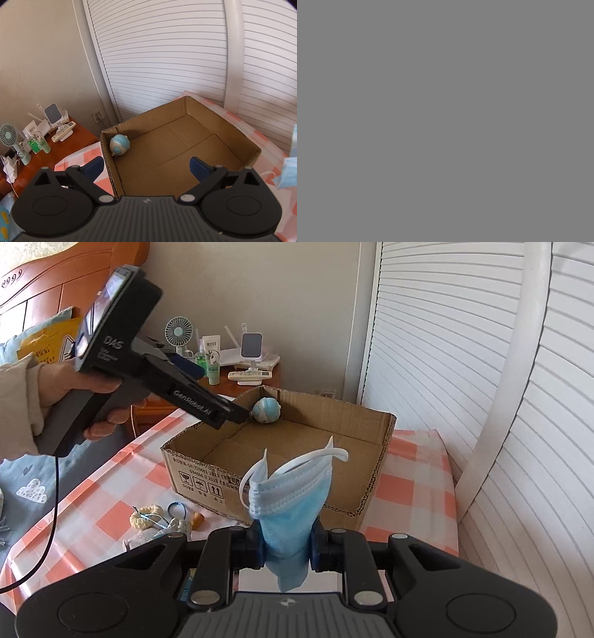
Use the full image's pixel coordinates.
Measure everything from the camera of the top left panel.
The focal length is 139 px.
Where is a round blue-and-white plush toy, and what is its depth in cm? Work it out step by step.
Location: (120, 144)
Endpoints: (109, 145), (130, 145)
Size in pixels = 130 - 109 = 21 px
Actual size ~ 4.9 cm
Depth = focal length * actual size / size in pixels = 139 * 4.9 / 21 = 32.4 cm
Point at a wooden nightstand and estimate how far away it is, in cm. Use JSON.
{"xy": [61, 148], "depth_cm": 49.4}
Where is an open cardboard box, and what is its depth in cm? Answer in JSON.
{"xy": [148, 114], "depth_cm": 34.9}
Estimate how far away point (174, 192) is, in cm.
23.3
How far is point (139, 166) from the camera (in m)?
0.29
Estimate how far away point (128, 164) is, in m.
0.30
